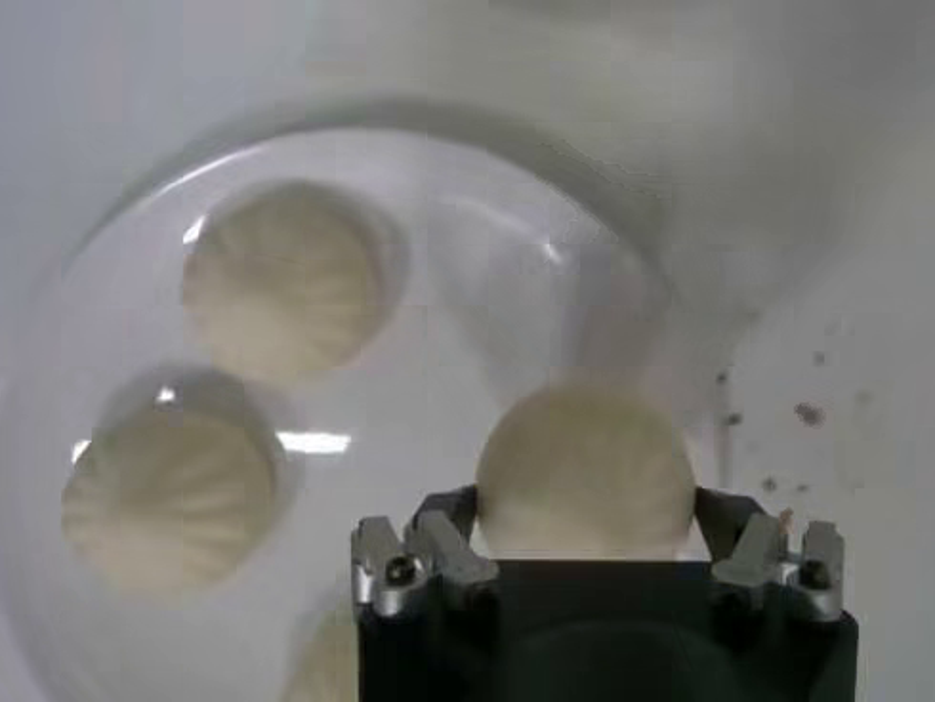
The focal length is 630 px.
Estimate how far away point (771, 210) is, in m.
0.32
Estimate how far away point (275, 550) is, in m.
0.29
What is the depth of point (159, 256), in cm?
26.6
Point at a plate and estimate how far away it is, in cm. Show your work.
Location: (531, 304)
Endpoints: (3, 598), (559, 192)
Apparent size = √((559 − 3)² + (598 − 192)²) = 688 px
Physical size ≈ 29.5 cm
Distance = focal length × physical size / apparent size = 630 × 29.5 / 688 = 27.0 cm
